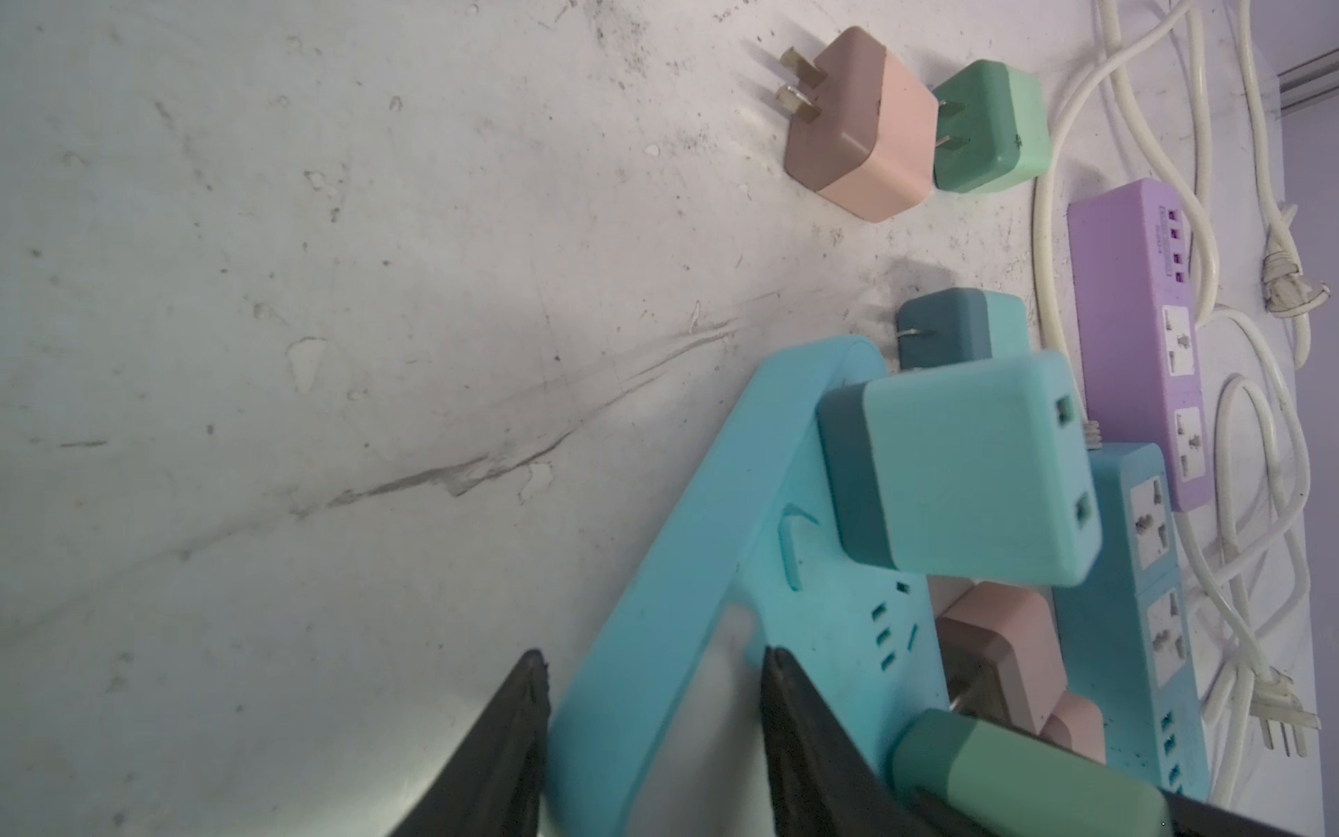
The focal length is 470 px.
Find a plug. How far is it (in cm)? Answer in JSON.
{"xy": [862, 109], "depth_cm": 14.9}
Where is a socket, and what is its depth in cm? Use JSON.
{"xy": [1127, 242], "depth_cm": 24.1}
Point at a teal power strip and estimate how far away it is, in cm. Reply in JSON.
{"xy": [1123, 614], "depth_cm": 20.9}
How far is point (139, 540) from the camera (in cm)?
8.9
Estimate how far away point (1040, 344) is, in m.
0.241
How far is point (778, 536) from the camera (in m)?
0.103
